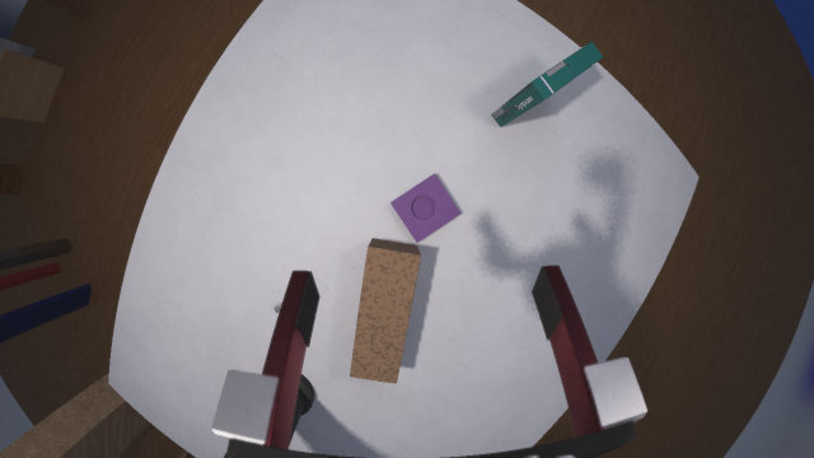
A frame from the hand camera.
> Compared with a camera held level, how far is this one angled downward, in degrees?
84
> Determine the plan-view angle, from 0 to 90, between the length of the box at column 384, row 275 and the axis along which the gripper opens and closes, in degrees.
79
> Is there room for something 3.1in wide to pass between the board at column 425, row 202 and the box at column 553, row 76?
yes
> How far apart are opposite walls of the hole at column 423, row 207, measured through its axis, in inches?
1.2
